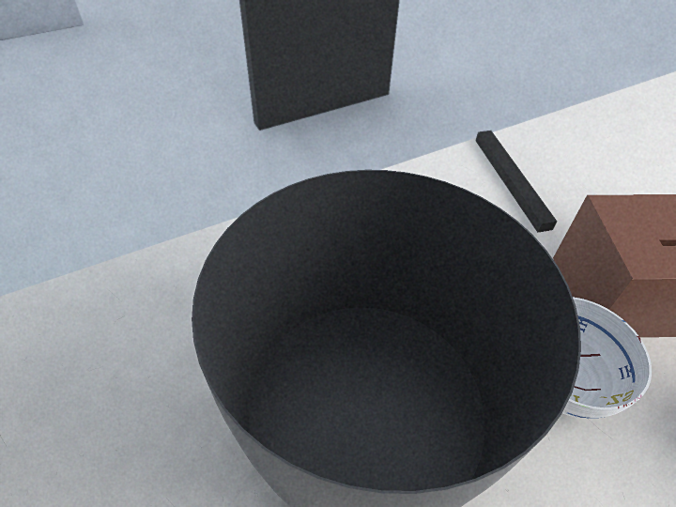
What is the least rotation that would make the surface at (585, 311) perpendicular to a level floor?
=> 7°
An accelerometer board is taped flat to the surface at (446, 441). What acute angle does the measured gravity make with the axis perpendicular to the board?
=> 0°
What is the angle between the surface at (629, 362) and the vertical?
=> 16°
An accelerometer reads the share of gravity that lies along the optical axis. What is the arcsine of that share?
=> 49°
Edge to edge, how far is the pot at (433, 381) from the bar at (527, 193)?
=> 15.4 cm
